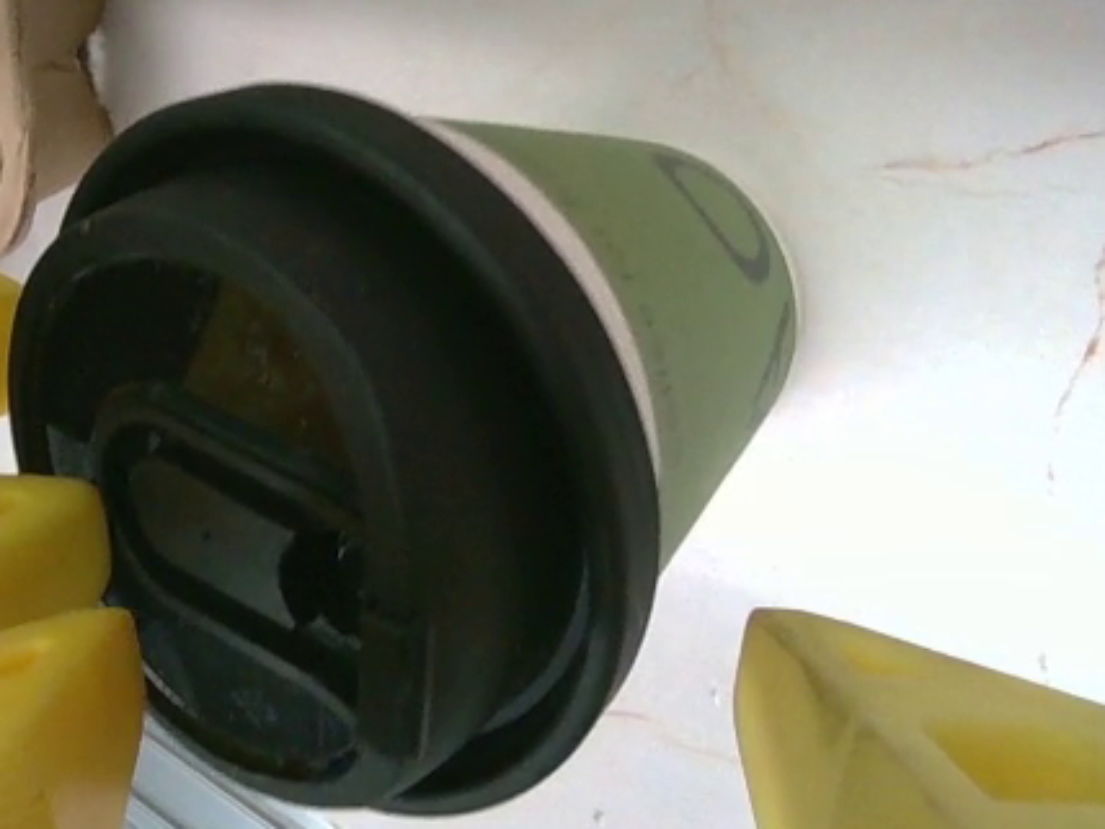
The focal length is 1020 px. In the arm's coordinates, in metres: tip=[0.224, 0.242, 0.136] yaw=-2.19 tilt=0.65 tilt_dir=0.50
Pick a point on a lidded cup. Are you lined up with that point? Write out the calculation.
Lidded cup: pixel (641, 272)
Spot straight below the gripper: (440, 659)
Offset right in the image ≈ 0.000 m
Offset up in the image ≈ 0.031 m
Image right, in the arm's axes = (cos(yaw), sin(yaw)) = (cos(-2.19), sin(-2.19)) = (-0.580, -0.814)
Image up, in the arm's axes = (-sin(yaw), cos(yaw)) = (0.814, -0.580)
Move = offset right × image right + offset up × image up = 0.000 × (-0.580, -0.814) + 0.031 × (0.814, -0.580) = (0.025, -0.018) m
Target = tip + move = (0.224, 0.242) + (0.025, -0.018) = (0.249, 0.224) m
Length of the move = √(0.025² + (-0.018)²) = 0.031 m
Lined up (within 0.02 m)? 0.031 ≥ 0.02, so no
